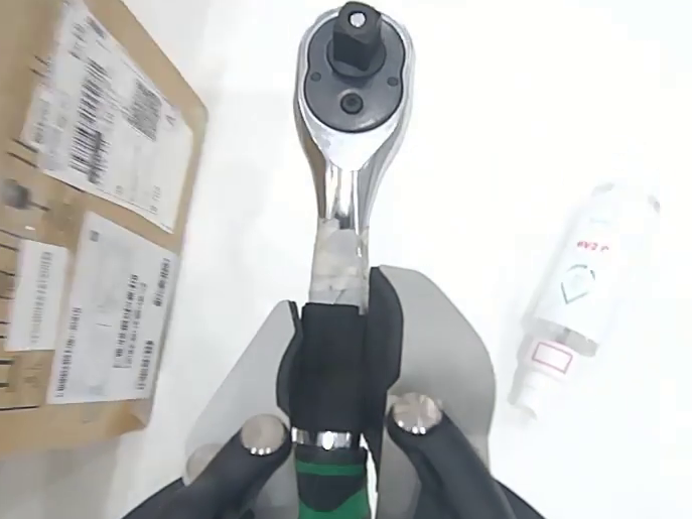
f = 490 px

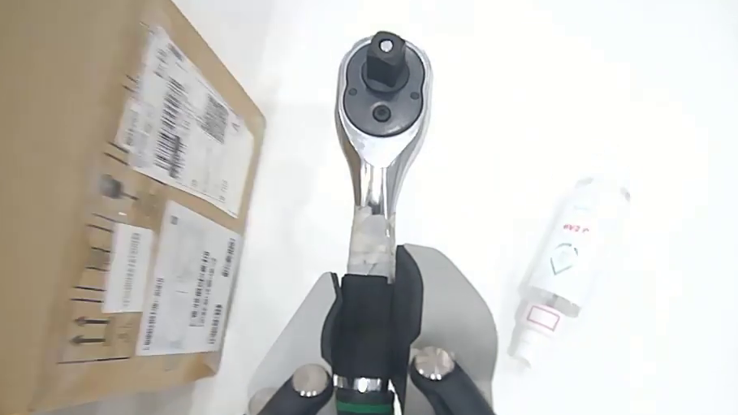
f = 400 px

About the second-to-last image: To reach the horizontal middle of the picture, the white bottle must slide left.
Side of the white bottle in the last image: right.
